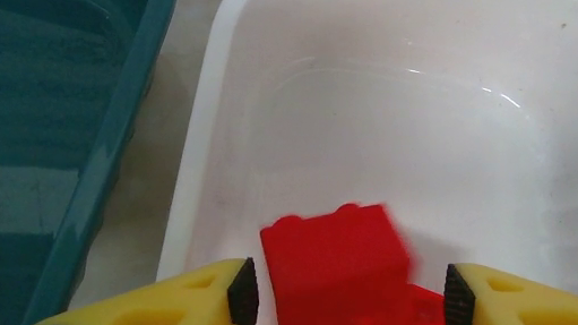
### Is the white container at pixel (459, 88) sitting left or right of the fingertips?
It's right for the white container at pixel (459, 88).

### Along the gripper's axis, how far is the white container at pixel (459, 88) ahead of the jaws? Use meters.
It's 0.118 meters.

